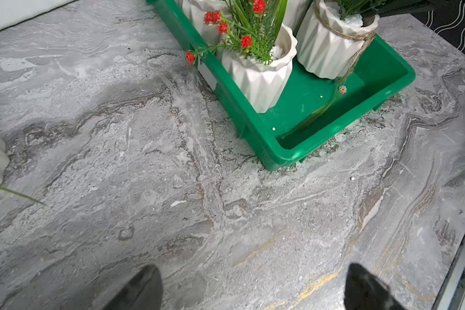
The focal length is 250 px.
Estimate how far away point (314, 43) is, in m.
0.336
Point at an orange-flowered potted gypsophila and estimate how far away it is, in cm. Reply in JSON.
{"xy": [259, 78], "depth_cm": 27.1}
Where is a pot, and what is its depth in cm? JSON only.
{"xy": [330, 50], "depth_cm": 32.9}
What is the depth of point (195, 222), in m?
0.251
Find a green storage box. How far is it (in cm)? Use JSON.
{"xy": [383, 73], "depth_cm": 36.7}
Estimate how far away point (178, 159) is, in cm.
27.9
